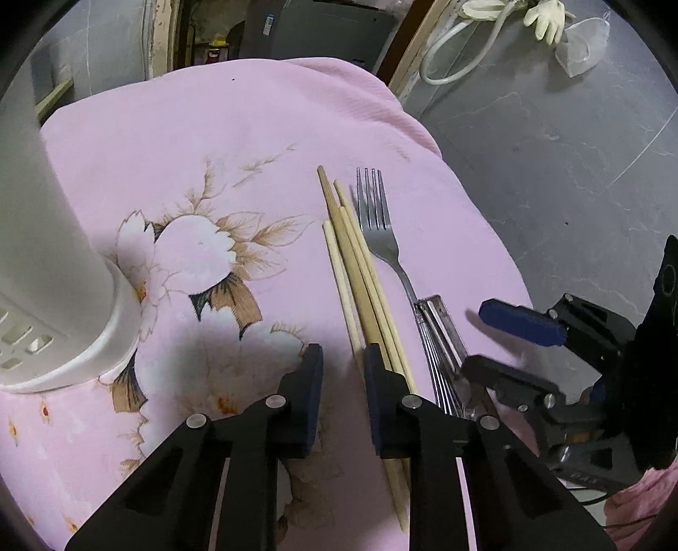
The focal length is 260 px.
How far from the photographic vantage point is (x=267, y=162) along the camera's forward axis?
0.168 m

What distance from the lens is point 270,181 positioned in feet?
0.531

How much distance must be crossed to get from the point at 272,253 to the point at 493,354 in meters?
0.157

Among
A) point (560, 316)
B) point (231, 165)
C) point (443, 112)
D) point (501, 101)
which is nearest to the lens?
point (560, 316)

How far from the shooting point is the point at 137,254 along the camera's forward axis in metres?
0.111

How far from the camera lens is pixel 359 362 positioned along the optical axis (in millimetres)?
129

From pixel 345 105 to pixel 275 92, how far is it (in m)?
0.075

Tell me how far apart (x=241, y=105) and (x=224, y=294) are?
187 millimetres

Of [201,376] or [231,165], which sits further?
[231,165]

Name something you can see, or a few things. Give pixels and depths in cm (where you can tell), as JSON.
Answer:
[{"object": "metal peeler", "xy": [437, 331], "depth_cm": 14.6}, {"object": "steel fork", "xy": [377, 229], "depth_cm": 17.0}, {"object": "grey tiled floor", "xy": [551, 148]}, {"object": "pink floral cloth", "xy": [220, 127], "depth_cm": 16.8}]

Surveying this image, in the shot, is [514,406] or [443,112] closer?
[514,406]

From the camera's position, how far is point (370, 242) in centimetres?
16.4

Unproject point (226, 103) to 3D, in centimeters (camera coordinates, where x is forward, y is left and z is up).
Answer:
(18.3, 10.7, 17.2)

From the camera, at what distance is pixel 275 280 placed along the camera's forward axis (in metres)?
0.134

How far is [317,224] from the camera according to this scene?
159 mm

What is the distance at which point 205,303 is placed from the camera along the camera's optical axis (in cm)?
11.5

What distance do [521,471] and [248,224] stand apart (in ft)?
0.548

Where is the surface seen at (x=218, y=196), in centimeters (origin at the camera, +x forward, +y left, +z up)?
(14.2, 7.6, 5.6)
